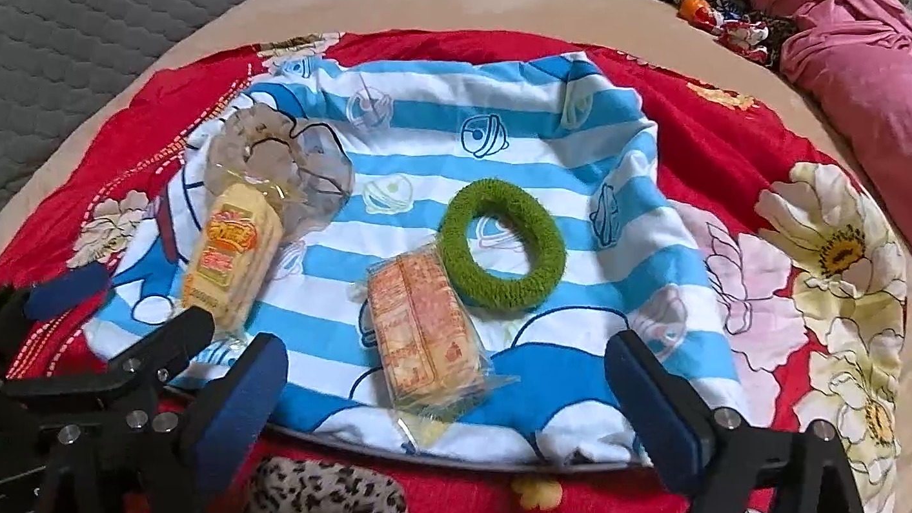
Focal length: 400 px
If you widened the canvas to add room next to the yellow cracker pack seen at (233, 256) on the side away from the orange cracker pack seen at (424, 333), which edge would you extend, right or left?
Left
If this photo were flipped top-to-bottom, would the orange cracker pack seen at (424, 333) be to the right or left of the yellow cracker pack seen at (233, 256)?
Right
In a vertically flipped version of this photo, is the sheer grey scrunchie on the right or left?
Left
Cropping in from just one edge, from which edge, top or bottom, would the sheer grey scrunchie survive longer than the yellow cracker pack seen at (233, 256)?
Bottom
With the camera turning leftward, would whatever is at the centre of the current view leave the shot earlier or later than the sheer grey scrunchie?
Earlier
